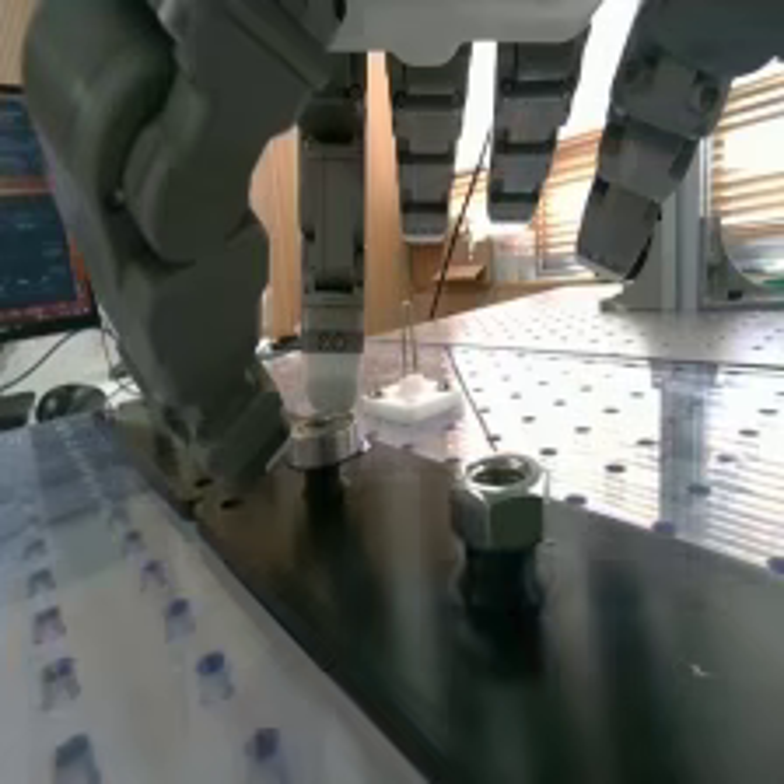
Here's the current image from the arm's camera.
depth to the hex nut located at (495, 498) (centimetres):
8.9
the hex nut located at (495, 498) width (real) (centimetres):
1.6
